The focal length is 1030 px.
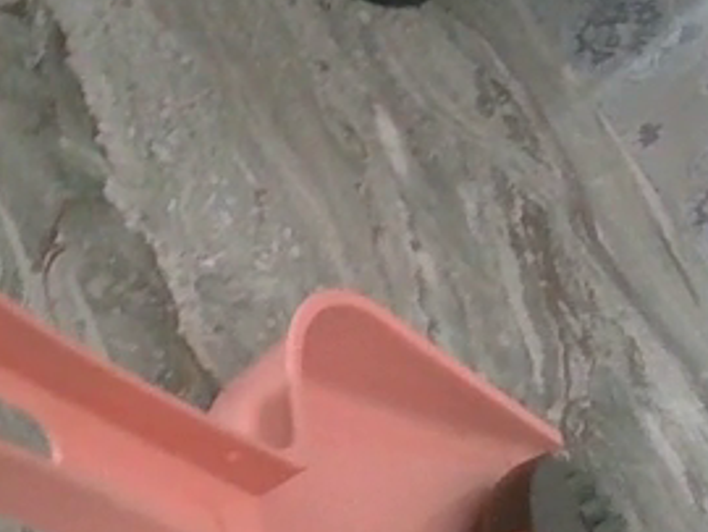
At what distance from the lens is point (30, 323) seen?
0.138m

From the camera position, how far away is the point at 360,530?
0.228 m

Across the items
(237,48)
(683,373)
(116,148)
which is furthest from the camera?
(683,373)

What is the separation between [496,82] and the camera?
0.481 meters

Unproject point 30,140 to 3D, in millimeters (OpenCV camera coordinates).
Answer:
(-72, -28, 230)

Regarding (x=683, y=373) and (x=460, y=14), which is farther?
(x=460, y=14)

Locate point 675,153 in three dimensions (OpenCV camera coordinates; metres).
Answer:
(0.174, -0.061, 0.563)

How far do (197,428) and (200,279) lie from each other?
0.087 meters

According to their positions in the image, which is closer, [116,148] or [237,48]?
[116,148]

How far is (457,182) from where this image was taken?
38.6 centimetres

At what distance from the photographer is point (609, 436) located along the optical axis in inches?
14.01

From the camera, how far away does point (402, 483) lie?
25.0 cm

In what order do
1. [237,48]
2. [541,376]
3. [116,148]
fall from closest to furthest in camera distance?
[116,148]
[237,48]
[541,376]

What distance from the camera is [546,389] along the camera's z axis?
1.122 feet

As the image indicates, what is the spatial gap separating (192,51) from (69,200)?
90mm

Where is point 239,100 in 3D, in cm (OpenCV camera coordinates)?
(-3.4, -4.8, 30.6)

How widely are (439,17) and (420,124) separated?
0.331 ft

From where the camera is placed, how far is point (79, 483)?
0.128m

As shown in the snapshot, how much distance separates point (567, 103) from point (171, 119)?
31.3cm

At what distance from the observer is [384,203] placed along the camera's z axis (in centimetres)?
33.5

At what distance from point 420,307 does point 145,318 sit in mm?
111

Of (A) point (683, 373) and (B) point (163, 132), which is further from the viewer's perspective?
(A) point (683, 373)

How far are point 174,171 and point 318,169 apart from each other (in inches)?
2.51
